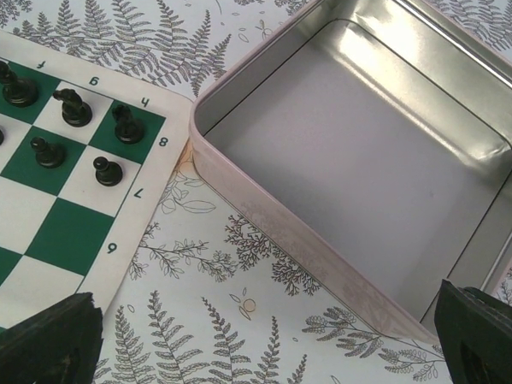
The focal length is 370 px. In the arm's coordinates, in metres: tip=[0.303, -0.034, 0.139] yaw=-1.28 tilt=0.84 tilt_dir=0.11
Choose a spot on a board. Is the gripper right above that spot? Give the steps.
Board: pixel (24, 233)
Where the gripper would land: (235, 321)
Gap right in the image ≈ -0.124 m
Gap up in the image ≈ 0.046 m
Image right, in the arm's axes = (cos(yaw), sin(yaw)) = (cos(-1.28), sin(-1.28)) = (0.287, -0.958)
Image up, in the arm's axes = (-sin(yaw), cos(yaw)) = (0.958, 0.287)
Move = gap right × image right + gap up × image up = -0.124 × (0.287, -0.958) + 0.046 × (0.958, 0.287) = (0.008, 0.132) m
Goal = tip + move = (0.303, -0.034) + (0.008, 0.132) = (0.311, 0.098) m
Distance to move = √(0.008² + 0.132²) = 0.132 m
Lined up (within 0.02 m)? 0.132 ≥ 0.02, so no
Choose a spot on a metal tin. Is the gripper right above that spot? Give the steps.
Metal tin: pixel (381, 142)
Where the gripper would land: (235, 321)
Gap right in the image ≈ 0.102 m
Gap up in the image ≈ 0.124 m
Image right, in the arm's axes = (cos(yaw), sin(yaw)) = (cos(-1.28), sin(-1.28)) = (0.287, -0.958)
Image up, in the arm's axes = (-sin(yaw), cos(yaw)) = (0.958, 0.287)
Move = gap right × image right + gap up × image up = 0.102 × (0.287, -0.958) + 0.124 × (0.958, 0.287) = (0.148, -0.062) m
Goal = tip + move = (0.303, -0.034) + (0.148, -0.062) = (0.451, -0.096) m
Distance to move = √(0.148² + (-0.062)²) = 0.160 m
Lined up (within 0.02 m)? 0.160 ≥ 0.02, so no
